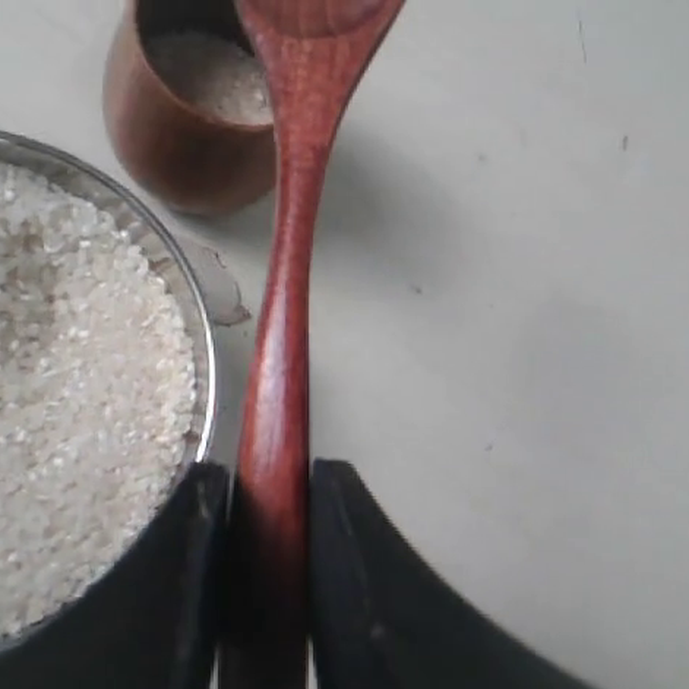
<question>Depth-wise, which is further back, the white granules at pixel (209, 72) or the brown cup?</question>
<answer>The white granules</answer>
